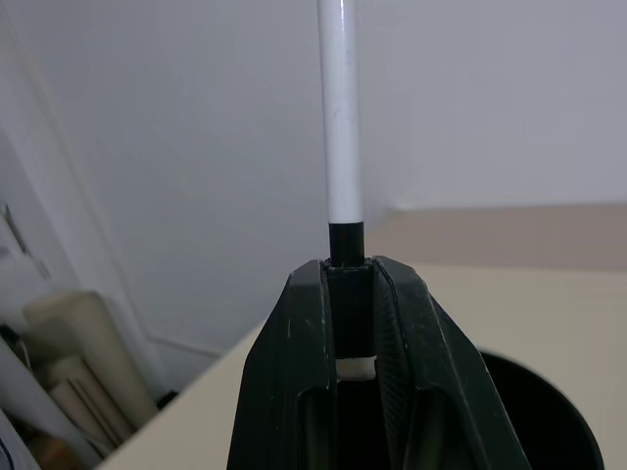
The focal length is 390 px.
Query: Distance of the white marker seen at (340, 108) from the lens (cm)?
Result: 8.7
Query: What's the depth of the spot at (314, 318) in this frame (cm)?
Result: 7.1
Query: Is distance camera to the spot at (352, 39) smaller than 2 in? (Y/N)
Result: N
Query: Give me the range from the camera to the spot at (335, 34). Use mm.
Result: 86
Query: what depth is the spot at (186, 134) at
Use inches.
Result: 31.2
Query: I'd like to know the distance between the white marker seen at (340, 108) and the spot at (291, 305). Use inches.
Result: 1.8
